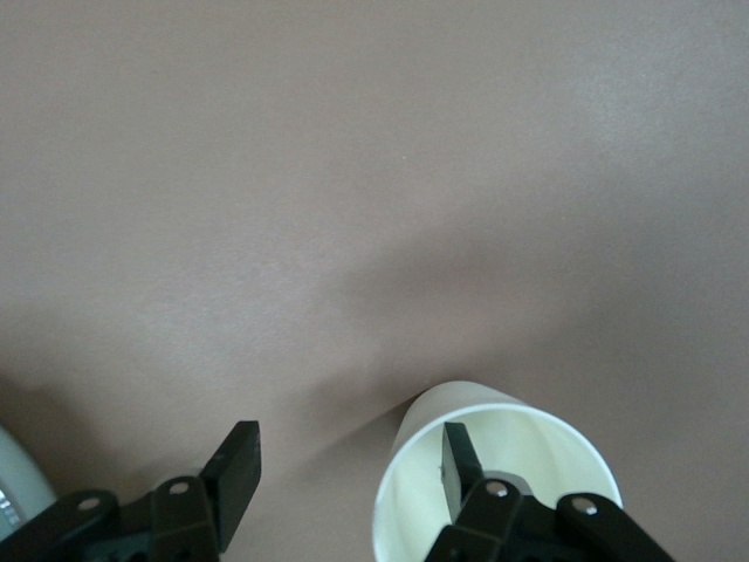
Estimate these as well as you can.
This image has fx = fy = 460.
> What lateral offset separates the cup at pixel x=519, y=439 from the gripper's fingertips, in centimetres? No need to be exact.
From here, 8 centimetres to the right.
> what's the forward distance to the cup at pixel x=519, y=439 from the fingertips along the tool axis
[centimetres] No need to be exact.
I'd say 5 centimetres.
